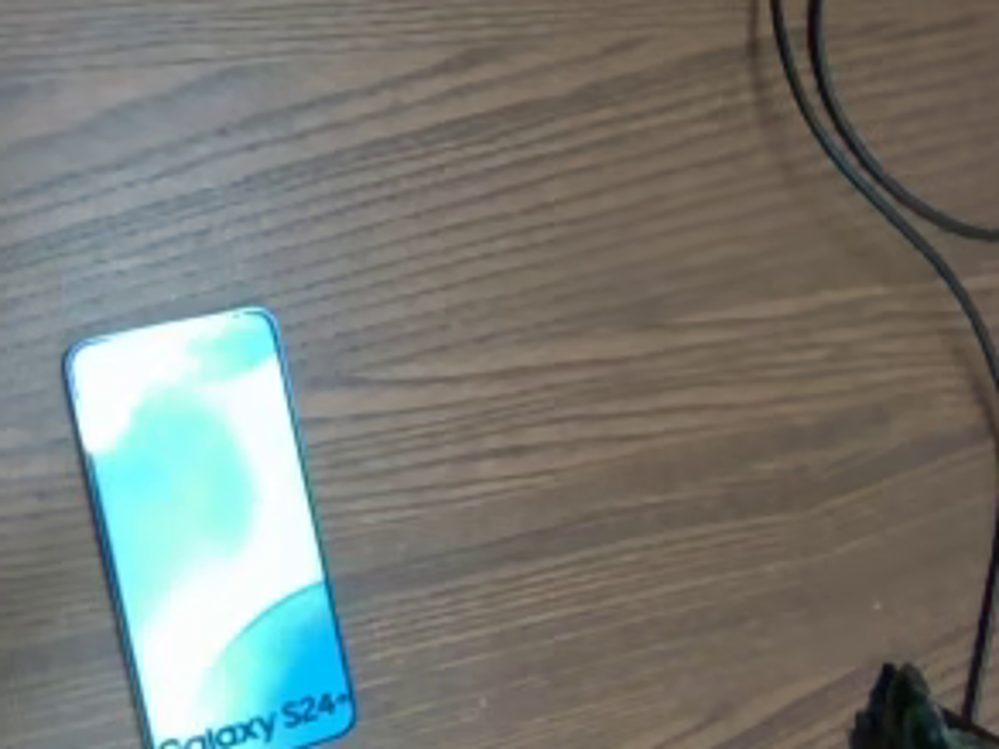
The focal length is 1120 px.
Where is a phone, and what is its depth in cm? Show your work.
Location: (179, 384)
Opposite edges: (108, 568), (313, 525)
Span in the image = √((313 - 108)² + (568 - 525)²) = 209 px
Real span ≈ 7.3 cm
Depth = focal length × real span / span in the image = 1120 × 7.3 / 209 = 39.1 cm
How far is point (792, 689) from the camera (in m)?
0.476
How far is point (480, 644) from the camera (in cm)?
43.0
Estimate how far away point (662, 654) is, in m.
0.456
